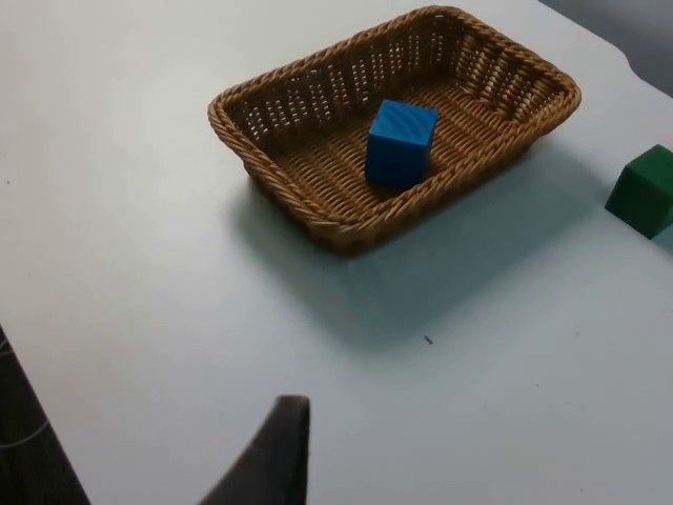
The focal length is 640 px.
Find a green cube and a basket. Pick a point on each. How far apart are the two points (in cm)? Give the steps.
Green cube: at (644, 189), depth ≈ 53.8 cm
Basket: at (306, 205), depth ≈ 47.0 cm
Difference in the image plane ≈ 27.8 cm
Depth difference = 53.8 - 47.0 = 6.8 cm
Distance = √(difference in the image plane² + depth difference²) = √(27.8² + 6.8²) = 28.6 cm
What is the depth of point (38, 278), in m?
0.493
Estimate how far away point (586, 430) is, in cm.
43.7
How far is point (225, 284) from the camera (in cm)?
50.0
